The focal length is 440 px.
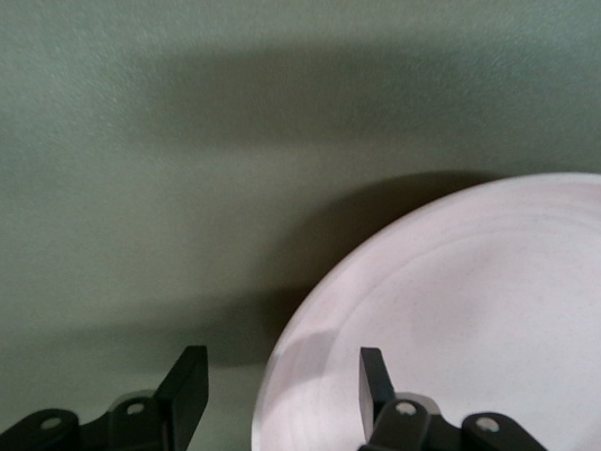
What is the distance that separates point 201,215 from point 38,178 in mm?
54

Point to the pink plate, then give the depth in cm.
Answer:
[485, 317], 16.6 cm

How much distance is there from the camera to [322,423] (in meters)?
0.170

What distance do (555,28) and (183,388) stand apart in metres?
0.170

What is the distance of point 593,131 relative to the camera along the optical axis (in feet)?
0.513

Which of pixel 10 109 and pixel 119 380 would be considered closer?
pixel 10 109

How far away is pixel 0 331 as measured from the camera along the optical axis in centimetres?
15.7

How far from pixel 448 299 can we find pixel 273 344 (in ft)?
0.228

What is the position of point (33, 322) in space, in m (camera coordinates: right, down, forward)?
(-0.096, 0.035, 0.157)

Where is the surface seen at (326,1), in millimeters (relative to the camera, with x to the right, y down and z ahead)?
(8, -71, 138)

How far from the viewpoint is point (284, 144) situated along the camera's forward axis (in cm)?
14.6

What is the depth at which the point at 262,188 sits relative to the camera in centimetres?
15.1

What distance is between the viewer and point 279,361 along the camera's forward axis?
0.472 ft

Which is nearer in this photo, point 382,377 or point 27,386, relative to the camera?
point 382,377

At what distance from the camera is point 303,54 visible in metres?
0.139

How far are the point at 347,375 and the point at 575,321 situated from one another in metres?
0.093

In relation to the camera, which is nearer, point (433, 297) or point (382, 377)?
point (382, 377)

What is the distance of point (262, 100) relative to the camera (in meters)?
0.142
